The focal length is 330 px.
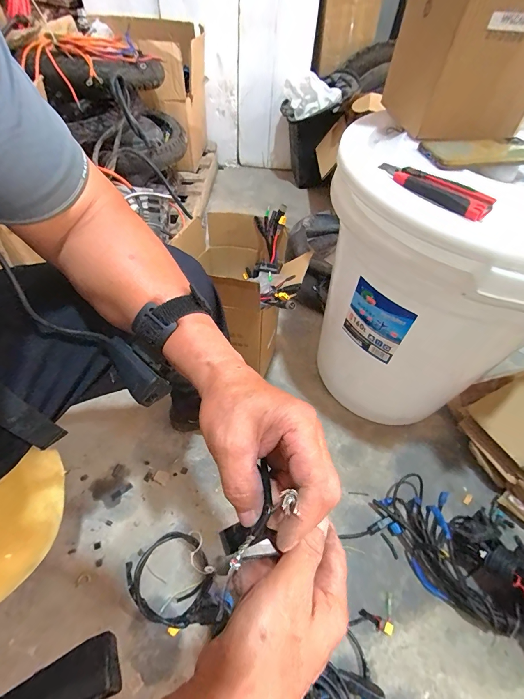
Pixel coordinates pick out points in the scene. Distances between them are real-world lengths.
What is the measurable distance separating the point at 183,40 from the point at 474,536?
165.8 centimetres

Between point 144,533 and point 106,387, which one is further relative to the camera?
point 144,533

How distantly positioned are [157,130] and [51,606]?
121.2 centimetres

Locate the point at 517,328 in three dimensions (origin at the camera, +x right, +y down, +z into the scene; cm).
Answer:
(35.8, -2.9, 46.0)

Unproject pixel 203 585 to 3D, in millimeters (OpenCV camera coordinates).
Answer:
(-102, 411, 570)

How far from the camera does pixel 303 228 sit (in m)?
1.153

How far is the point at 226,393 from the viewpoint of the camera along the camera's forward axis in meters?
0.234

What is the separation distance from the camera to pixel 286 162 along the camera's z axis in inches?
57.82

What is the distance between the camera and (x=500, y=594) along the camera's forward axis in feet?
1.850

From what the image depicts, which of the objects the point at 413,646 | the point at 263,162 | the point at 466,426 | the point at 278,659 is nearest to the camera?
the point at 278,659

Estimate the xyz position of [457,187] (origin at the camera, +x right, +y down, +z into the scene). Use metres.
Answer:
(0.233, -0.194, 0.392)

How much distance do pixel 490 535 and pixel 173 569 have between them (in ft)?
1.886

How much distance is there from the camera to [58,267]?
0.302 m

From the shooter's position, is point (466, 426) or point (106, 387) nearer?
point (106, 387)

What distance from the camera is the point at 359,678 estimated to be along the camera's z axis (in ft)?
1.612

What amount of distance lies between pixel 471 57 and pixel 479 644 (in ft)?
3.066

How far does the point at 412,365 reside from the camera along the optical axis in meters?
0.608

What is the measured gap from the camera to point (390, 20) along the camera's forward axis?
1475 mm

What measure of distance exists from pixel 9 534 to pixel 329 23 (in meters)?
1.818

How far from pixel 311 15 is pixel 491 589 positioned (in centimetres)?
170.7

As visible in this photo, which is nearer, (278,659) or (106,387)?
(278,659)

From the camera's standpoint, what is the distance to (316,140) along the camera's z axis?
128.2cm

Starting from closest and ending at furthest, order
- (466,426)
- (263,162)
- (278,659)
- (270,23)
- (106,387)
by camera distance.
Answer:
(278,659), (106,387), (466,426), (270,23), (263,162)
